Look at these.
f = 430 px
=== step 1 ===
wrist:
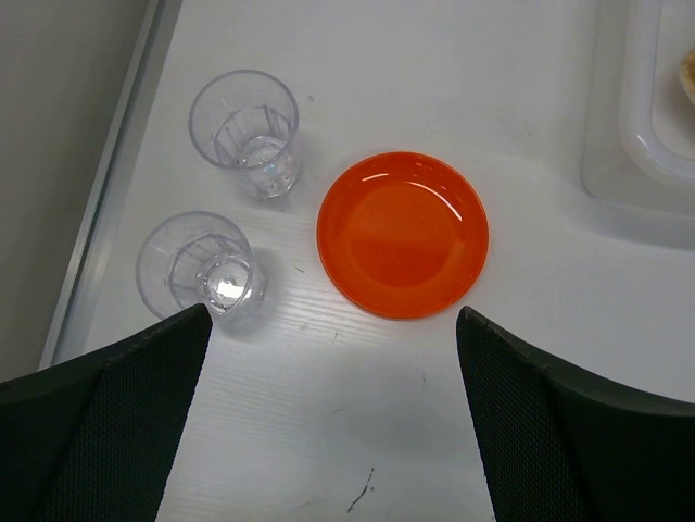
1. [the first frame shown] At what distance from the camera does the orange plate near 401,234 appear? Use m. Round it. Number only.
0.39
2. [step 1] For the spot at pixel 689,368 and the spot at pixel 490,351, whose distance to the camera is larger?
spot at pixel 689,368
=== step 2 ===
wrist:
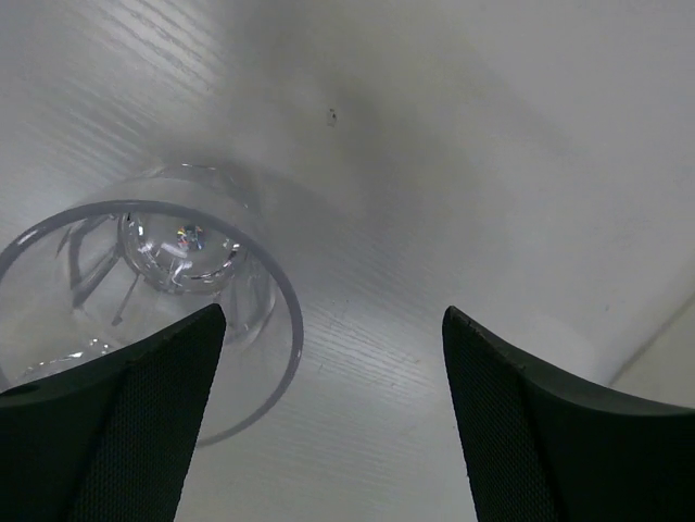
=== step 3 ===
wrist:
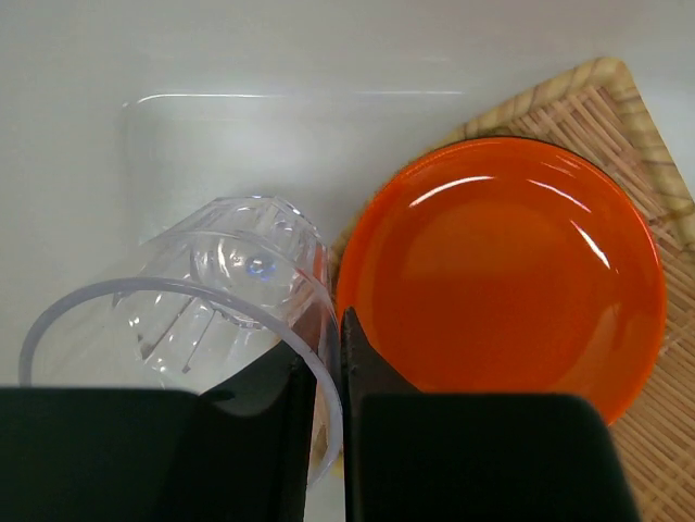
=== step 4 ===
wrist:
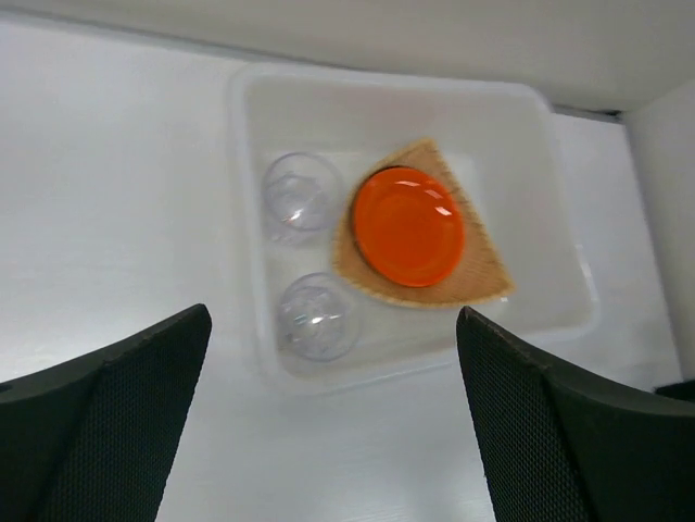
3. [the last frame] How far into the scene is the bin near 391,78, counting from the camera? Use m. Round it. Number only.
0.47
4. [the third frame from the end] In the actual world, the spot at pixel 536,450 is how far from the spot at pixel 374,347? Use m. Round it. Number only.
0.17
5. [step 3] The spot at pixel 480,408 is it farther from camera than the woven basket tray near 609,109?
Nope.
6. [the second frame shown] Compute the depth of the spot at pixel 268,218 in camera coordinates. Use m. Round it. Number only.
0.20
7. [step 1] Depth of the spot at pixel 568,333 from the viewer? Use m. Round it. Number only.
0.37
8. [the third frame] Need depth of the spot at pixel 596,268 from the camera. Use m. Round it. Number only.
0.21
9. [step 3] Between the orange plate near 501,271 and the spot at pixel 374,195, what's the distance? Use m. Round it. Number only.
0.07
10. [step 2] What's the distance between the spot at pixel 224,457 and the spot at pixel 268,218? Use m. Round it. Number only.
0.16
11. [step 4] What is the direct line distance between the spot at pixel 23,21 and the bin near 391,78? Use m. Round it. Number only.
0.40
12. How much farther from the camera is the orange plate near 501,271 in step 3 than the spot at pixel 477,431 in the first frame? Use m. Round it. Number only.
0.09
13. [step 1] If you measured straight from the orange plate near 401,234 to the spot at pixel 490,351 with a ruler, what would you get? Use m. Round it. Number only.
0.28
